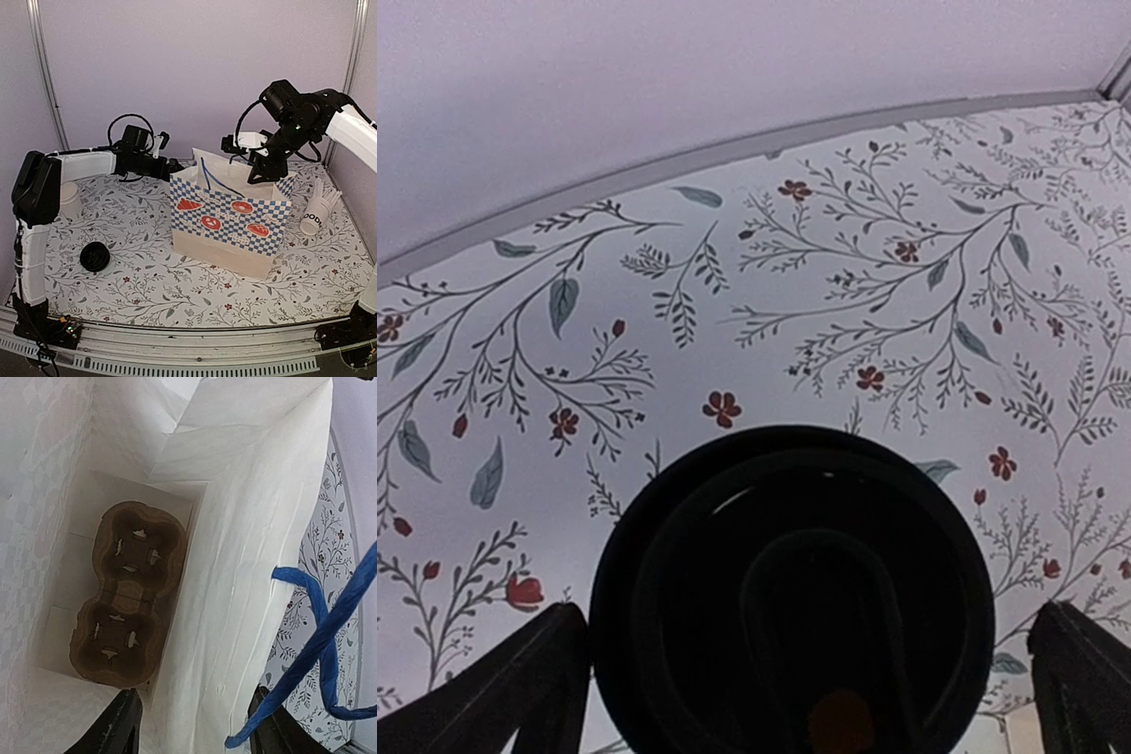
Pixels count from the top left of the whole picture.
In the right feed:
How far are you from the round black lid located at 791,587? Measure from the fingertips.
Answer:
0.012 m
